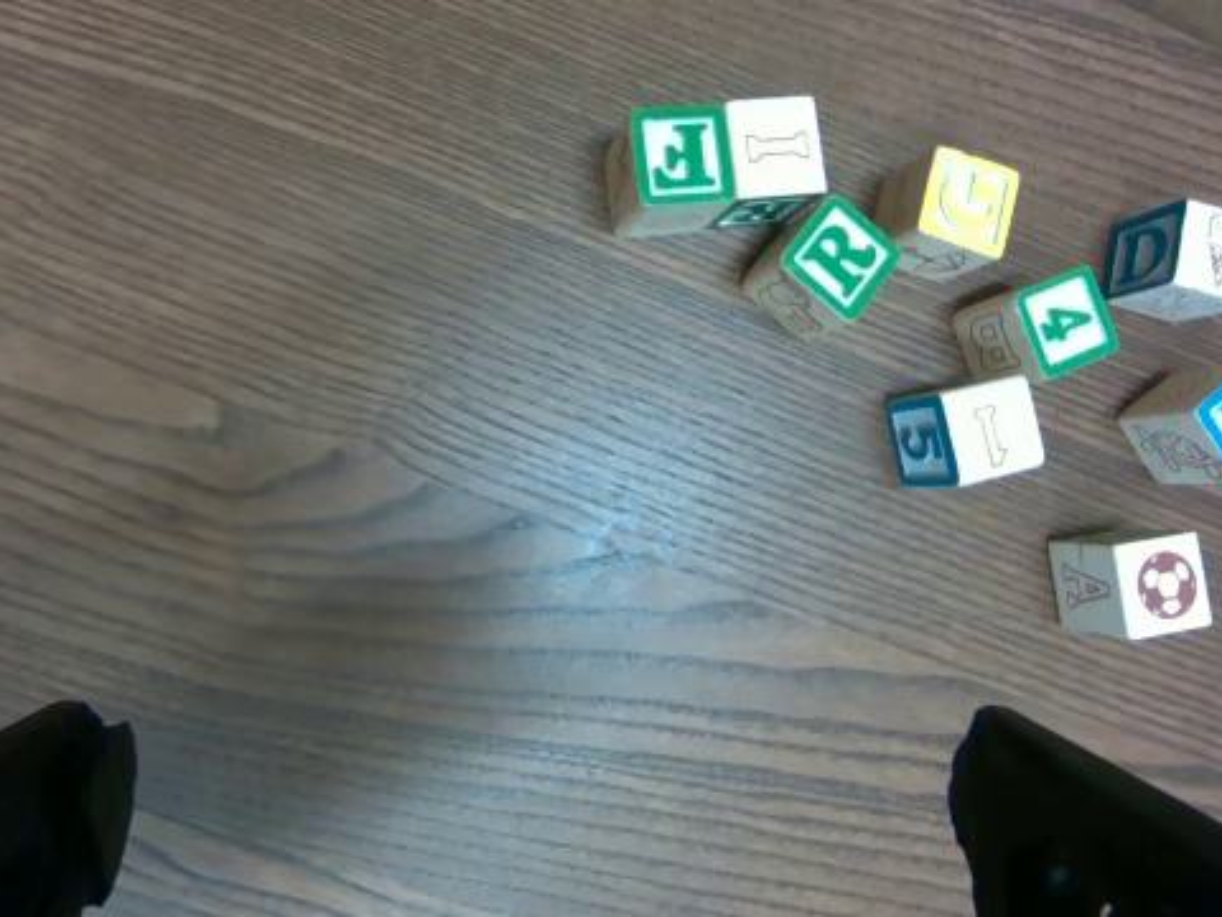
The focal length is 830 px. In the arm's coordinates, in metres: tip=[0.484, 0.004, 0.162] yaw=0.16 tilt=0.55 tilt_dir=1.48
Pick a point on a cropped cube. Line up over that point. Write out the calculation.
Cropped cube: at (1185, 250)
Going straight down, the gripper lands at: (429, 607)
Offset right in the image ~ 0.242 m
Offset up in the image ~ 0.118 m
Image right, in the arm's axes = (cos(yaw), sin(yaw)) = (cos(0.16), sin(0.16)) = (0.987, 0.159)
Image up, in the arm's axes = (-sin(yaw), cos(yaw)) = (-0.159, 0.987)
Move = offset right * image right + offset up * image up = 0.242 * (0.987, 0.159) + 0.118 * (-0.159, 0.987) = (0.220, 0.155) m
Target = tip + move = (0.484, 0.004) + (0.220, 0.155) = (0.704, 0.159) m
Distance to move = sqrt(0.220**2 + 0.155**2) = 0.269 m
Lined up before the move (within 0.02 m)? 0.269 >= 0.02, so no
